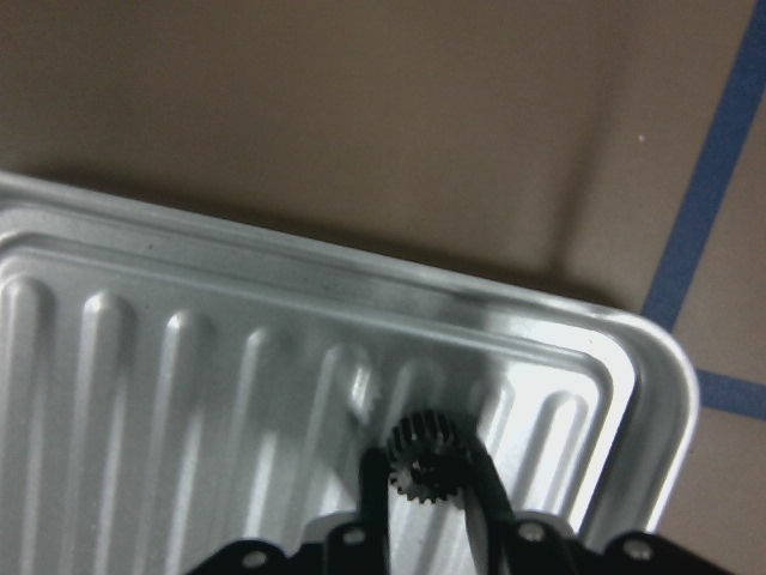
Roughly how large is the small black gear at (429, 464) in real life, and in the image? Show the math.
Actual size ≈ 2.2 cm
Edges: (424, 411), (433, 501)
Apparent size = √((433 - 424)² + (501 - 411)²) = 90 px
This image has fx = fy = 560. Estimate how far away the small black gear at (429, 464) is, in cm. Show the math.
Depth = focal length · actual size / apparent size = 560 · 2.2 / 90 = 13.7 cm
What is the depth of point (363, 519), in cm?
12.1
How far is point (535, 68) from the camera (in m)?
0.134
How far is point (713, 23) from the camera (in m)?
0.133
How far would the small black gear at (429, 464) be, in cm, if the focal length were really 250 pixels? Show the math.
Depth = focal length · actual size / apparent size = 250 · 2.2 / 90 = 6.1 cm
